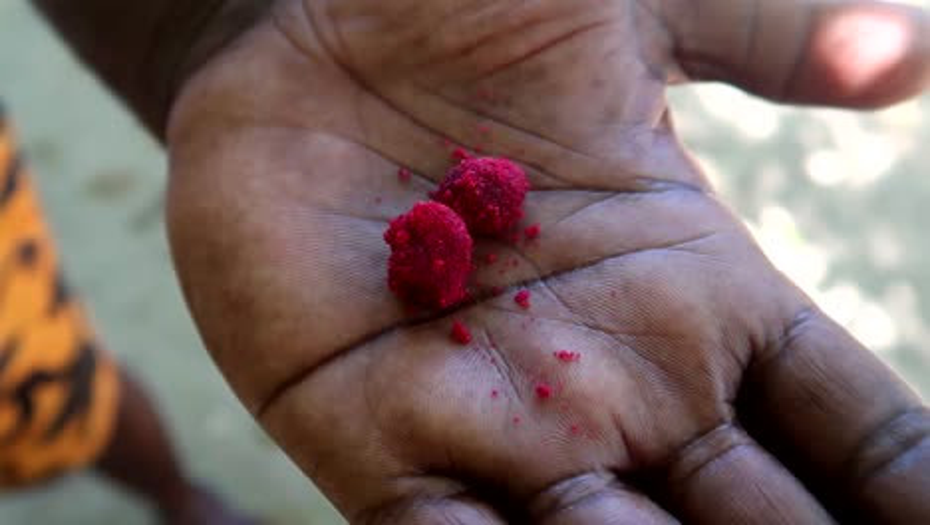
the red candy-coated fruit at (x=430, y=255) distance from viewpoint (inches)	8.8
gripper opening for the red candy-coated fruit at (x=430, y=255) (inches)	0.5
